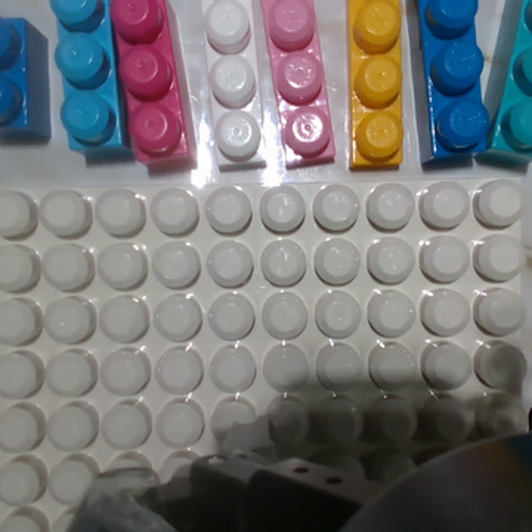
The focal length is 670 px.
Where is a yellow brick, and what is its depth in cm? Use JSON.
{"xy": [380, 52], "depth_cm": 39.8}
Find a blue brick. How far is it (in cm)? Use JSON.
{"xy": [9, 83], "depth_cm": 37.7}
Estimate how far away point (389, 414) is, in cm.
39.6
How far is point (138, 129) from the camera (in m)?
0.368
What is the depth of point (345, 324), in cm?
39.6
